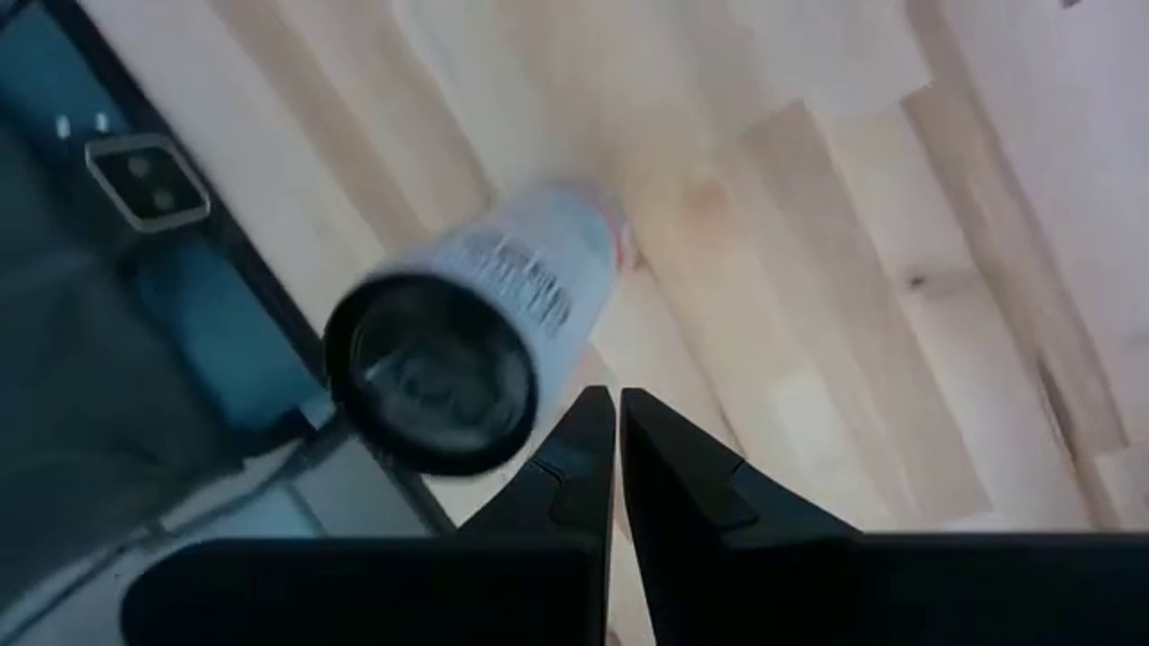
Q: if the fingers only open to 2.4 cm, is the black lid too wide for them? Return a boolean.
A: true
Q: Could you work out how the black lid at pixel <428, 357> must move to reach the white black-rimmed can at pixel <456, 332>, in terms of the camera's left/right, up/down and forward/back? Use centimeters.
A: right: 0.8 cm, then up: 0.6 cm, then back: 0.4 cm
